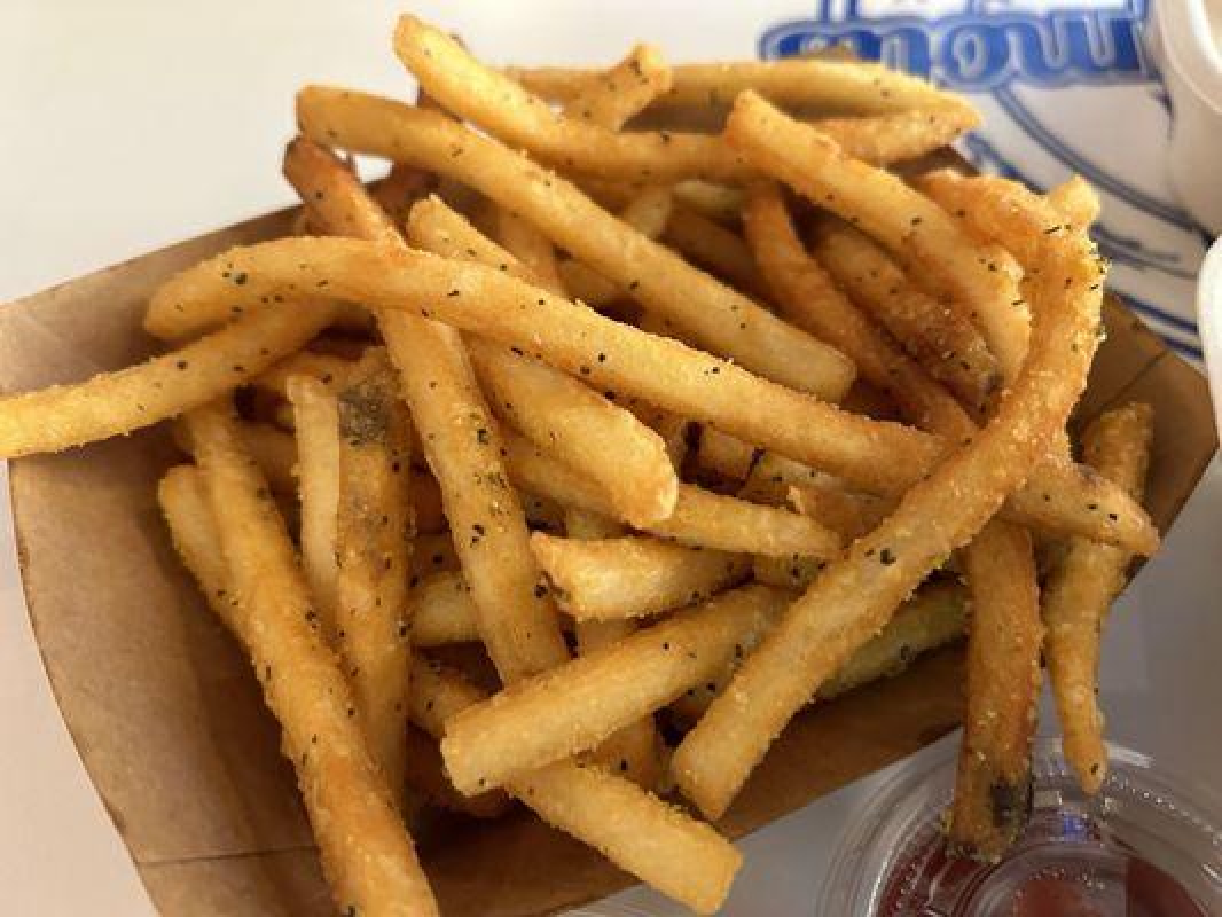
Q1. I'm wondering how far the french fries at column 606, row 439 is from the single golden fry at column 654, row 377. In cm, please. Digits only.
A1. 1.1

Q2. Tell me the distance from the viewpoint to the french fries at column 606, row 439. In cm, please. Digits only.
A2. 27.0

Q3. What is the direct line distance between the point at column 895, row 484 and the point at column 576, row 704, in cm? Digits only.
A3. 4.9

Q4. For this image, determine the depth of the single golden fry at column 654, row 377. In cm, please. Digits only.
A4. 27.5

Q5. please estimate depth for the point at column 812, row 468
In cm, please. Digits only.
A5. 28.0

